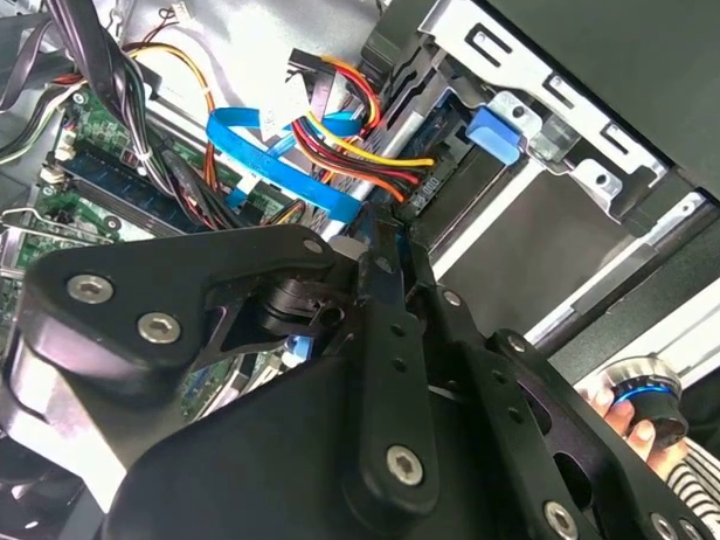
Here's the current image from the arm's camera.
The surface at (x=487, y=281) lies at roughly 9.8 inches from the camera.
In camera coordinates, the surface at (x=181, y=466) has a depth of 2.2 inches.
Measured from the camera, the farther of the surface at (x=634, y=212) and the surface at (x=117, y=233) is the surface at (x=117, y=233).
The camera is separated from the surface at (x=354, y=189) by 6.6 inches.
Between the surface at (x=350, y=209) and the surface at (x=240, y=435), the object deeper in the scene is the surface at (x=350, y=209).
